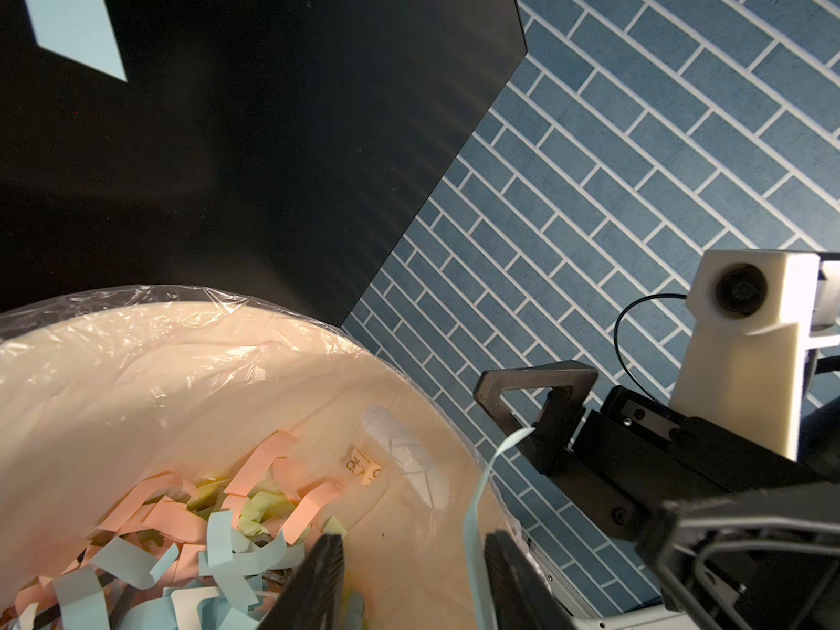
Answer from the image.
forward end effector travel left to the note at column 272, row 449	13.2 centimeters
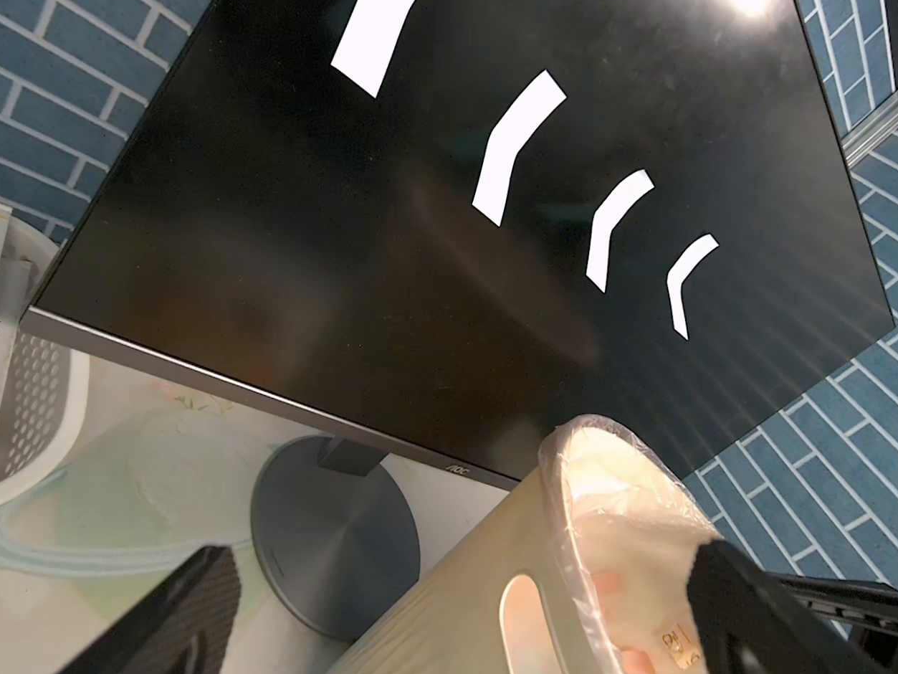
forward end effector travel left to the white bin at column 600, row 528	19.4 centimeters
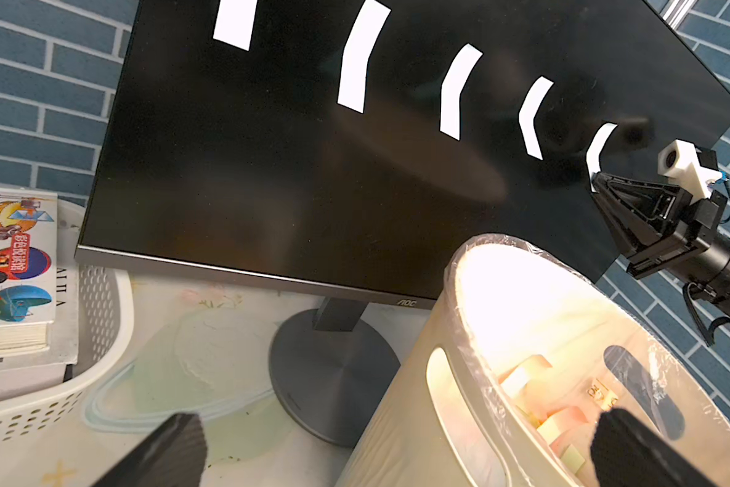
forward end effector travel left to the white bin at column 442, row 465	10.0 centimeters
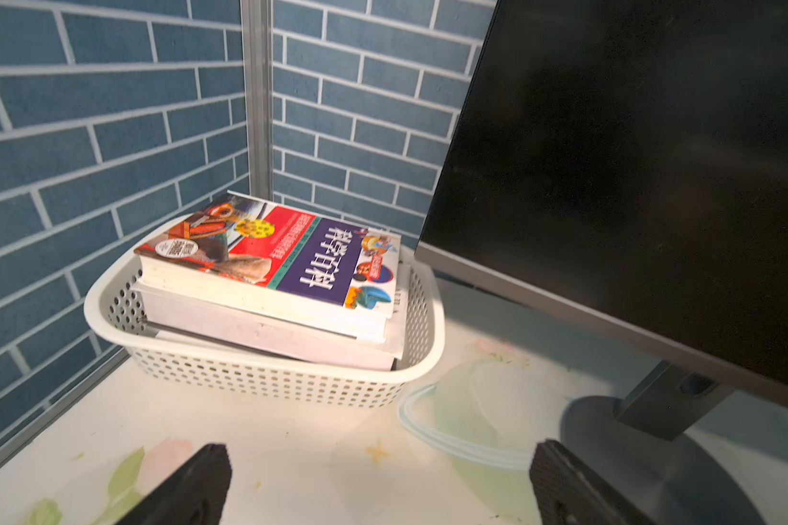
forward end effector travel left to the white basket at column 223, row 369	17.1 centimeters
